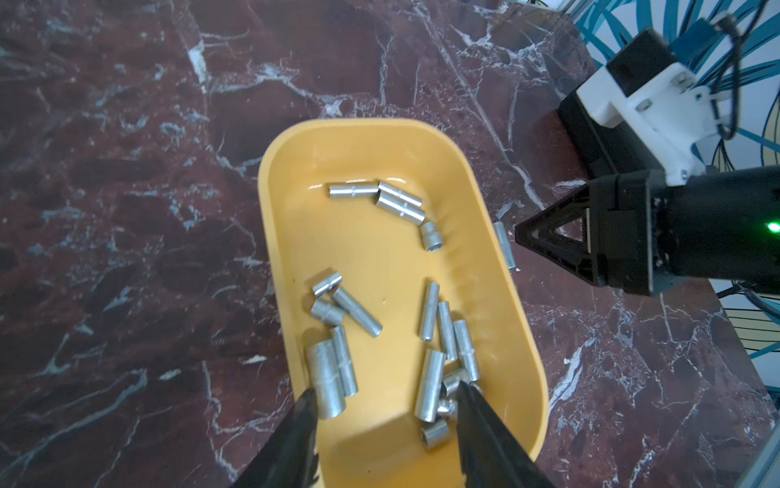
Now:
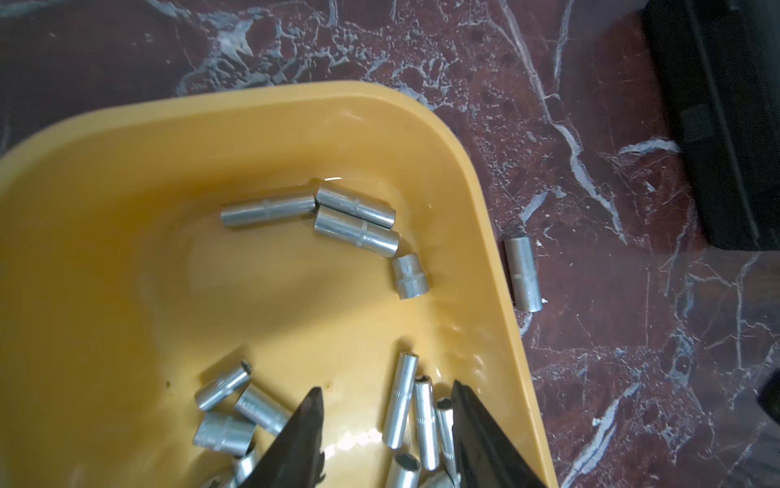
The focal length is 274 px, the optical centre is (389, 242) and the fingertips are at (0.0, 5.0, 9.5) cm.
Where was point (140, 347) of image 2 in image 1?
[284, 252]
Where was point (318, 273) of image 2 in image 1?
[377, 230]
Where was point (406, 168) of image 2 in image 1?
[430, 175]
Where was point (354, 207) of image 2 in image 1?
[400, 194]
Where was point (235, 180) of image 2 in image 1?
[335, 173]
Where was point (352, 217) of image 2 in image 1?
[399, 199]
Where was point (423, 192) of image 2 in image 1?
[441, 187]
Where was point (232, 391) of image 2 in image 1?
[332, 286]
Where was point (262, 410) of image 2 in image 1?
[348, 300]
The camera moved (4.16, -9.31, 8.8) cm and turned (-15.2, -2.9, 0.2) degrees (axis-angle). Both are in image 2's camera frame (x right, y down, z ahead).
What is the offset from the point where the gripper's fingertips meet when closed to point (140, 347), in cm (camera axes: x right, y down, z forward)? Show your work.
Match in image 1: (284, 252)
Lens distortion: small
Without the rotation = (284, 252) rotated by (15.2, 2.9, -0.2) degrees = (297, 179)
Parallax in y = 179 - 347 = -168 px
Pixels from centre = 179 - 242 = -63 px
Depth = (focal length × move down - pixels from centre × move ahead) / parallax = (274 × (-9.31) - (-63) × 8.8) / (-168) = (-2550.94 - (-554.4)) / (-168) = -1996.54 / (-168) = 11.9 cm
Right of the camera ≈ -10.9 cm
Down from the camera ≈ 4.3 cm
From the fingertips = (right, down, depth) - fingertips = (-10.9, 4.3, 11.9) - (0.0, 5.0, 9.5) = (-10.9, -0.7, 2.4) cm
Would closing now pinch that exact spot? no
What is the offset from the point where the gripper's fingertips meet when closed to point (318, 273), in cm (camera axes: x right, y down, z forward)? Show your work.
Match in image 1: (377, 230)
Lens distortion: small
Without the rotation = (377, 230) rotated by (15.2, 2.9, -0.2) degrees = (391, 155)
Parallax in y = 155 - 273 = -118 px
Pixels from centre = 155 - 242 = -87 px
Depth = (focal length × move down - pixels from centre × move ahead) / parallax = (274 × (-9.31) - (-87) × 8.8) / (-118) = (-2550.94 - (-765.6)) / (-118) = -1785.34 / (-118) = 15.1 cm
Right of the camera = (x - centre x) × depth / focal length = (318 - 389) × 15.1 / 274 = -3.9 cm
Down from the camera = (y - centre y) × depth / focal length = (273 - 242) × 15.1 / 274 = 1.7 cm
From the fingertips = (right, down, depth) - fingertips = (-3.9, 1.7, 15.1) - (0.0, 5.0, 9.5) = (-3.9, -3.3, 5.6) cm
Would closing now pinch that exact spot? no
